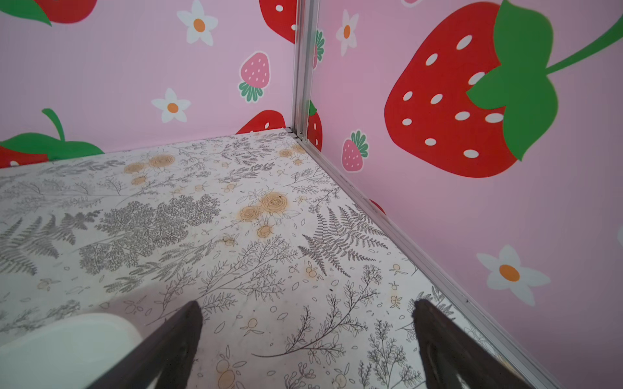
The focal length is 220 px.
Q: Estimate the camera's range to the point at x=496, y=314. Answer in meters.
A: 0.269 m or so.
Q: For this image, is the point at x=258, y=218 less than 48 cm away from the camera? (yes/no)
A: yes
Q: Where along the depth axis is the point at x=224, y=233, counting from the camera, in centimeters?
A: About 28.4 cm.
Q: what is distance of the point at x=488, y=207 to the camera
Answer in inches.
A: About 9.8 in from the camera.
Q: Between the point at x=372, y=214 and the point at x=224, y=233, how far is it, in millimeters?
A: The distance is about 228 mm.
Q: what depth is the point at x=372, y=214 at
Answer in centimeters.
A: Maybe 36.0 cm.
